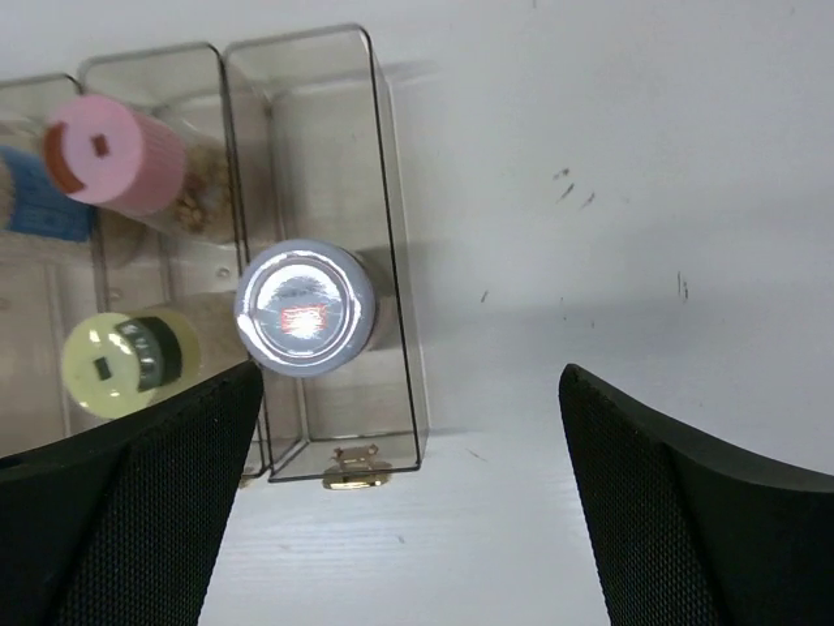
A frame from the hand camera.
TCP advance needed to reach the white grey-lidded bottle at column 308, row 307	6.1 centimeters
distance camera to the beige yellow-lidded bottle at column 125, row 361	21.5 centimeters
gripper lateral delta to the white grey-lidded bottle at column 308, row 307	4.7 centimeters left
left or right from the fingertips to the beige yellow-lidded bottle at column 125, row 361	Left
